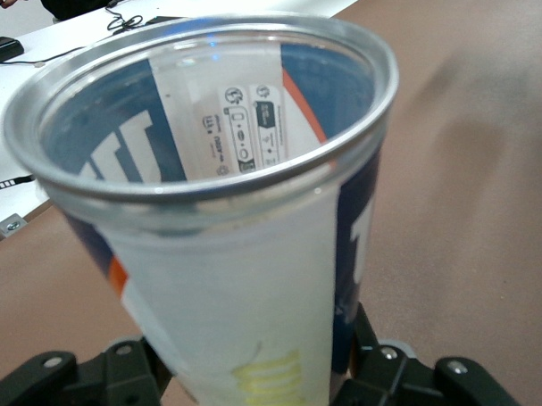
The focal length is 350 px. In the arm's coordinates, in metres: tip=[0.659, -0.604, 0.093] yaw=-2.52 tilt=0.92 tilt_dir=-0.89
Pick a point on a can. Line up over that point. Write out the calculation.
Can: at (223, 211)
Where the gripper would land: (284, 394)
Error right in the picture ≈ 0.009 m (measured parallel to the ground, though from here the point appears left of the landing spot)
Error up in the picture ≈ -0.034 m (measured parallel to the ground, though from here the point appears above the landing spot)
Picture right, in the arm's axes = (cos(yaw), sin(yaw)) = (cos(-2.52), sin(-2.52)) = (-0.813, -0.582)
Picture up, in the arm's axes = (-sin(yaw), cos(yaw)) = (0.582, -0.813)
Move = error right · picture right + error up · picture up = 0.009 · (-0.813, -0.582) + (-0.034) · (0.582, -0.813) = (-0.027, 0.022) m
New position = tip + move = (0.659, -0.604) + (-0.027, 0.022) = (0.632, -0.582) m
Distance to move = √((-0.027)² + 0.022²) = 0.035 m
Already lined up (within 0.02 m)? 0.035 ≥ 0.02, so no
